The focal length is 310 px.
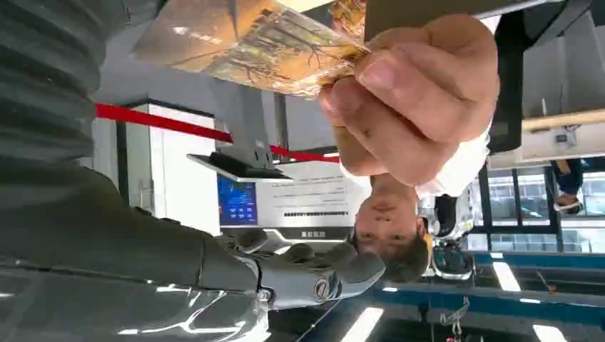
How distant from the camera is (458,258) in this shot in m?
1.86

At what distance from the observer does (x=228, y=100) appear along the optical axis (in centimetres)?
144.1
